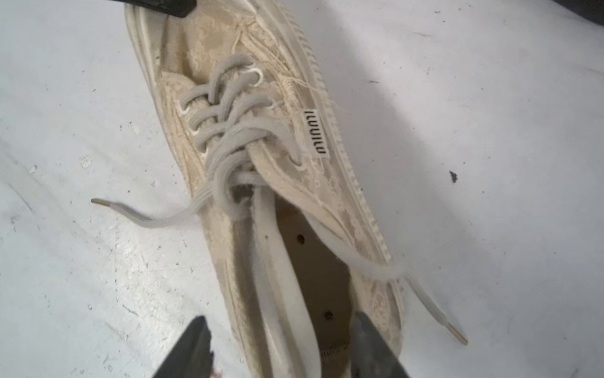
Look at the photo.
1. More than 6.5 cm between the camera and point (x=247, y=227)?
yep
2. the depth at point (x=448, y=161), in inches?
8.7
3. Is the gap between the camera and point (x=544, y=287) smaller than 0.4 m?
yep
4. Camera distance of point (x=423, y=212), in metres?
0.215
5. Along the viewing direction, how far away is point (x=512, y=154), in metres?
0.218
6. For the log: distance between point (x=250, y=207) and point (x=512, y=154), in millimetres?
180
